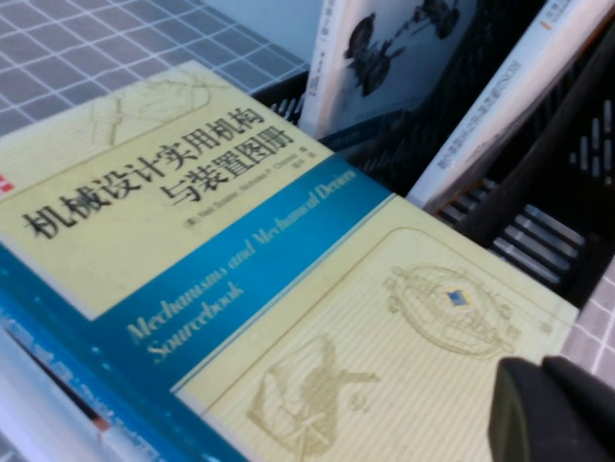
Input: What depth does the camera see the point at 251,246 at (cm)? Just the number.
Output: 28.0
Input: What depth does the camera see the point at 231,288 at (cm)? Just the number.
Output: 26.0
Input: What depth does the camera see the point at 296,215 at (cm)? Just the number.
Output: 30.2
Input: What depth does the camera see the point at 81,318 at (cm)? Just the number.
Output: 23.7
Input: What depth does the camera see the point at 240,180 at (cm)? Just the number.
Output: 31.0
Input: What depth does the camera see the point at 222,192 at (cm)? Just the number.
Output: 30.1
